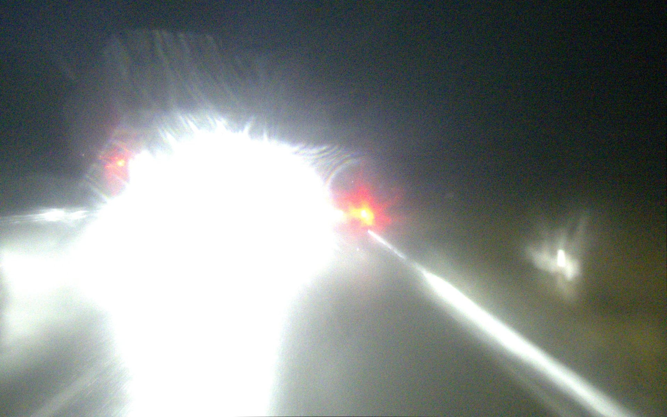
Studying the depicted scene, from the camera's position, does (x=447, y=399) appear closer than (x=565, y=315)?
Yes

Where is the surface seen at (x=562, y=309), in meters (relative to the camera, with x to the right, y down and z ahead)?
(2.37, 1.07, 12.19)

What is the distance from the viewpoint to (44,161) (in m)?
44.2

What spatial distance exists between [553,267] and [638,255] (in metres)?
3.05

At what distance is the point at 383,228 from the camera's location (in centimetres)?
2738

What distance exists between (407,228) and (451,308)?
455 inches

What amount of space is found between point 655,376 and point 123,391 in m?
3.80

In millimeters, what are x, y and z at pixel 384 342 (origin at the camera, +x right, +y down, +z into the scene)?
(521, 1358, 11763)

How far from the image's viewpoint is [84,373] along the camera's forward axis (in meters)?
9.35

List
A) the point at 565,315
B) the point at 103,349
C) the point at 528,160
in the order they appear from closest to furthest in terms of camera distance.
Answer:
the point at 103,349 → the point at 565,315 → the point at 528,160

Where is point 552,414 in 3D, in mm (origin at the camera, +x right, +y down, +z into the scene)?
(1524, 1441, 8220)

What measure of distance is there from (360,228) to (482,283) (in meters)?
10.9

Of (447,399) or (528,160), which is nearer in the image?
(447,399)

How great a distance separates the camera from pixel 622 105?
27.8 metres

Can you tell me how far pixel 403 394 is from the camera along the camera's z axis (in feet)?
28.7

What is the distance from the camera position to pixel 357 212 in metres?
27.4

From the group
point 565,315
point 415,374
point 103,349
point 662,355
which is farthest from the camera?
point 565,315

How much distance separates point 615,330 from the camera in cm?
1023

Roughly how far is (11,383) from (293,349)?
10.2 feet

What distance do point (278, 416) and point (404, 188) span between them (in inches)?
772

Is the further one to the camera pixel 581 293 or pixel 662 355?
pixel 581 293

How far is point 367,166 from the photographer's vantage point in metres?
27.3

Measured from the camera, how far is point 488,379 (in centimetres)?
952
